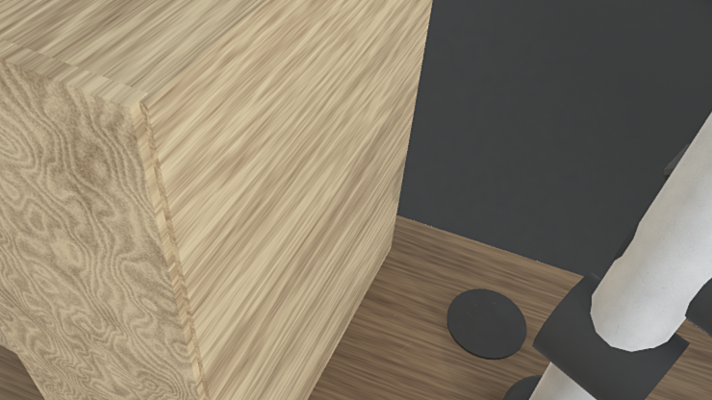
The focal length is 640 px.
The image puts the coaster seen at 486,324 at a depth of 0.710 m.
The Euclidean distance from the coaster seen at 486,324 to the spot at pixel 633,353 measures 0.258 m.
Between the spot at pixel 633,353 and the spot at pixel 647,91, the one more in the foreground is the spot at pixel 633,353.
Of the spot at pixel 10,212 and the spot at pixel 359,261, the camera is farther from the spot at pixel 359,261.
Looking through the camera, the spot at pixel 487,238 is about 1.854 m away.
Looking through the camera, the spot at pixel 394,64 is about 0.495 m away.
